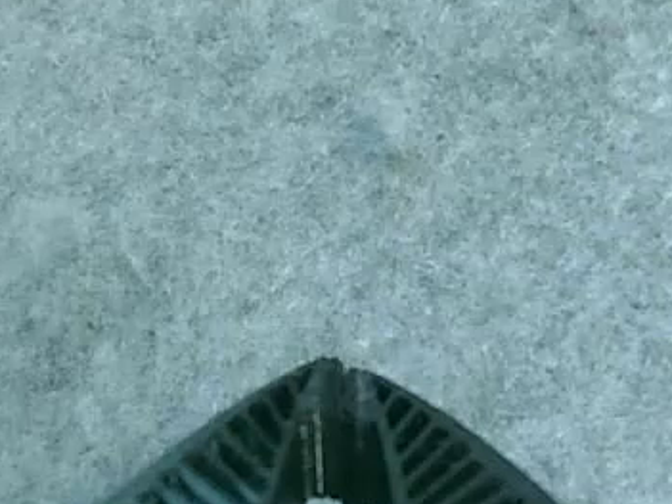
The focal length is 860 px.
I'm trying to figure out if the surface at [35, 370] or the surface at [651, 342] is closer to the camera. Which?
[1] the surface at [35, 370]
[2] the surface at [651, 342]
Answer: [2] the surface at [651, 342]
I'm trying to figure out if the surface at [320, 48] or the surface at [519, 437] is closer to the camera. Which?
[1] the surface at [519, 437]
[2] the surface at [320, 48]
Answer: [1] the surface at [519, 437]
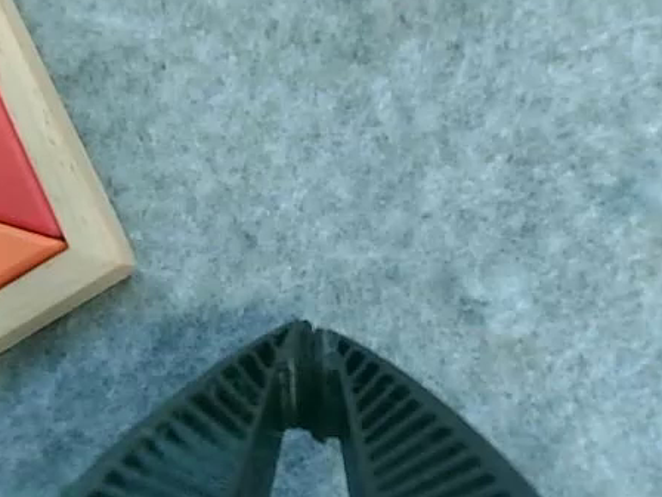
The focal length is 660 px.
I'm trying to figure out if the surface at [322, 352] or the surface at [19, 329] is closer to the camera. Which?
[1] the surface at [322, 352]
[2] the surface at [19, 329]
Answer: [1] the surface at [322, 352]
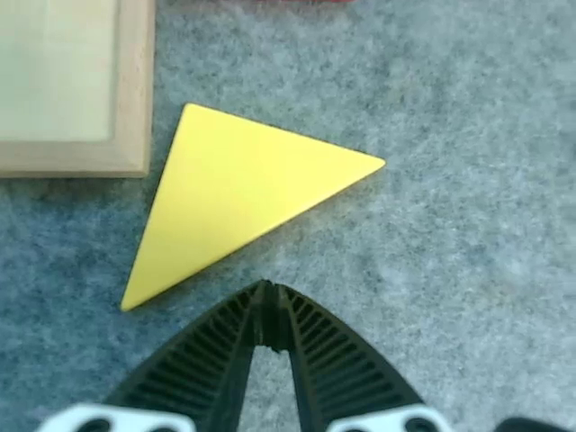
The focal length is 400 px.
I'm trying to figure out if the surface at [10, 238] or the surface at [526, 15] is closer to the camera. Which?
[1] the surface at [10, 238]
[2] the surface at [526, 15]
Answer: [1] the surface at [10, 238]
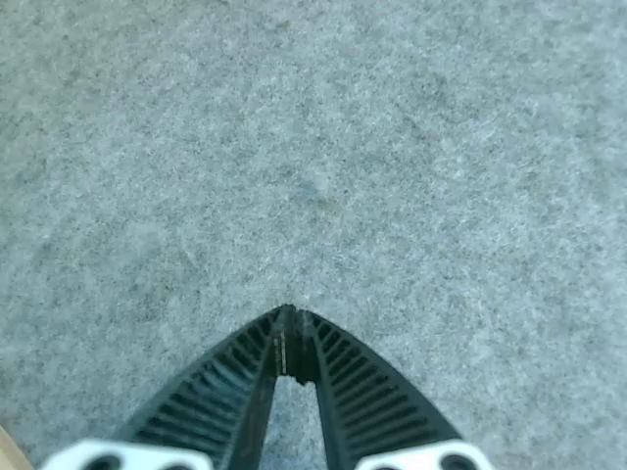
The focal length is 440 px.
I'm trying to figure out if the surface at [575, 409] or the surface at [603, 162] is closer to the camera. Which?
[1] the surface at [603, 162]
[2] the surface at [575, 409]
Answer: [2] the surface at [575, 409]
